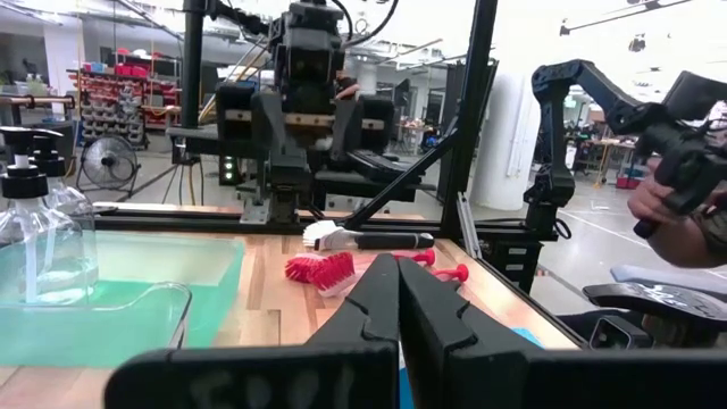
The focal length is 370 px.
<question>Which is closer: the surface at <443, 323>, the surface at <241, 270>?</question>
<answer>the surface at <443, 323></answer>
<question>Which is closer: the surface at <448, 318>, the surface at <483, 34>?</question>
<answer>the surface at <448, 318></answer>
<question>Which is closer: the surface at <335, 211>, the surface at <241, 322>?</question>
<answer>the surface at <241, 322></answer>
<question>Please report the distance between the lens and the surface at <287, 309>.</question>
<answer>approximately 14.9 in</answer>
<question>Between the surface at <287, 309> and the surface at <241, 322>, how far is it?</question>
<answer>approximately 1.9 in</answer>
